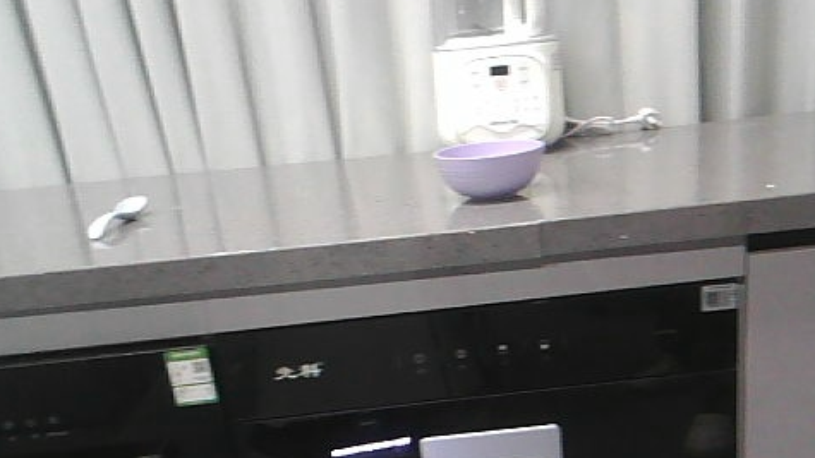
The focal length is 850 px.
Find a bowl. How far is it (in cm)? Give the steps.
Location: (496, 168)
Edge pixels: (441, 174), (538, 165)
Apparent size = sqrt((538 - 441)**2 + (174 - 165)**2) = 97 px
Physical size ~ 11.7 cm
Depth = focal length * physical size / apparent size = 850 * 11.7 / 97 = 102.5 cm
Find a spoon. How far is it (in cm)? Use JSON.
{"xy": [129, 206], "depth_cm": 112.0}
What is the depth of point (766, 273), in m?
0.95
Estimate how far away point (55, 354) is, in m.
0.94
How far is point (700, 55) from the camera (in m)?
1.50
